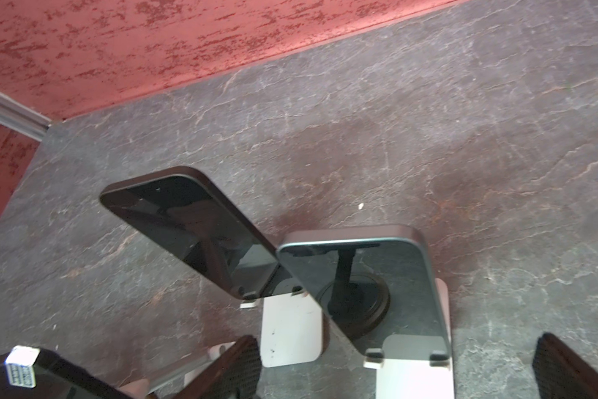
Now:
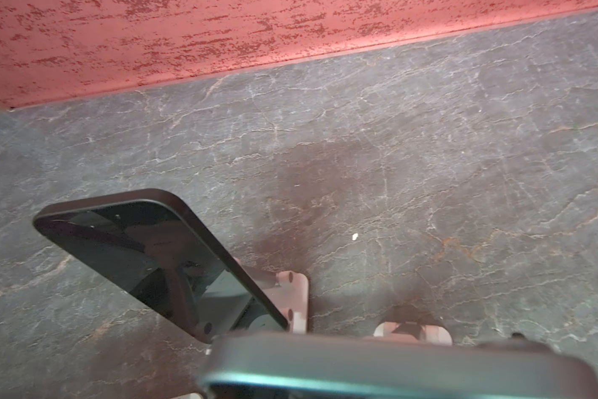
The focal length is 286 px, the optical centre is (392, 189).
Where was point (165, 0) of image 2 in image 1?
[178, 6]
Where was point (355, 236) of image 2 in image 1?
[361, 206]
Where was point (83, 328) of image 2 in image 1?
[143, 296]
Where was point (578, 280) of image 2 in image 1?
[565, 230]
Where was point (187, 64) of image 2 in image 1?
[204, 63]
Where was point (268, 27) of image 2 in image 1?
[272, 19]
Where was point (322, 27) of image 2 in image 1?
[321, 13]
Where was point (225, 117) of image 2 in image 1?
[241, 109]
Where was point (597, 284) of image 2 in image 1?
[583, 232]
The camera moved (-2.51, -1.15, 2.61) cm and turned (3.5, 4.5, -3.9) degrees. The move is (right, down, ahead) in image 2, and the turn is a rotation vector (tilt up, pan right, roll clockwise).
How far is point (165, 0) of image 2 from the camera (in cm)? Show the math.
In image 1: (178, 6)
Lens distortion: small, but non-square pixels can throw off triangulation
Depth ≈ 39.2 cm
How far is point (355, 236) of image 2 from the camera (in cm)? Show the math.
In image 1: (361, 206)
Lens distortion: small
Corrected for the turn = (361, 206) rotated by (-3.5, -4.5, 3.9) degrees = (336, 221)
Parallax in x = 336 − 355 = -19 px
Pixels from centre = 336 − 392 = -56 px
Depth = (focal length × move right − pixels from centre × move ahead) / parallax = (286 × (-2.51) − (-56) × 2.61) / (-19) = (-717.86 − (-146.16)) / (-19) = -571.7 / (-19) = 30.1 cm
